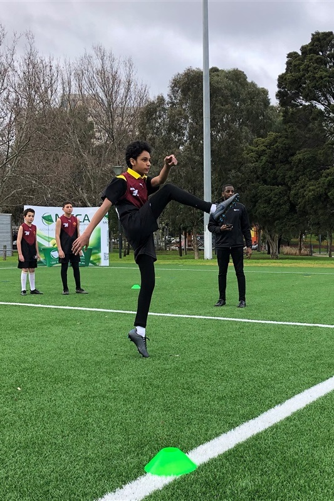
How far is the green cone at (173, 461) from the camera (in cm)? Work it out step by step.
Opposite edges: (144, 468), (197, 466)
True span: about 25.4 cm
Span in pixels = sqrt((197 - 144)^2 + (468 - 466)^2) = 53 px
Focal length: about 460 px
Depth = focal length * true span / span in pixels = 460 * 25.4 / 53 = 220.5 cm
